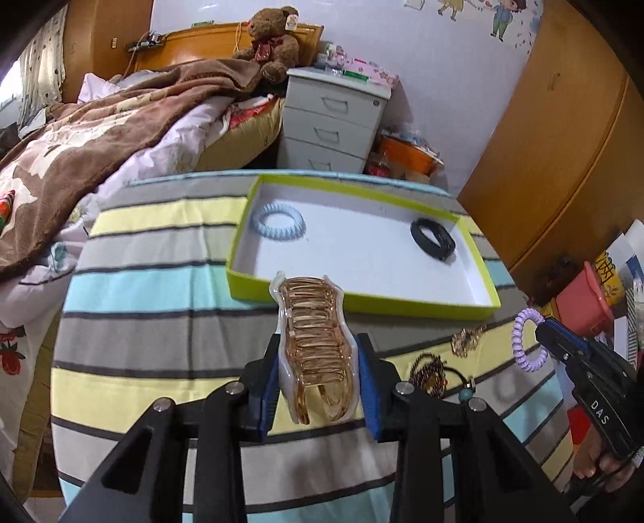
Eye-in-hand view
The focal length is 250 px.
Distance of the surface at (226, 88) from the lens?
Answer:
Its depth is about 62.1 centimetres.
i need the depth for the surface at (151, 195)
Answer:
Its depth is about 25.5 centimetres.
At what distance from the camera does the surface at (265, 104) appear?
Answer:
Looks like 80.2 centimetres.
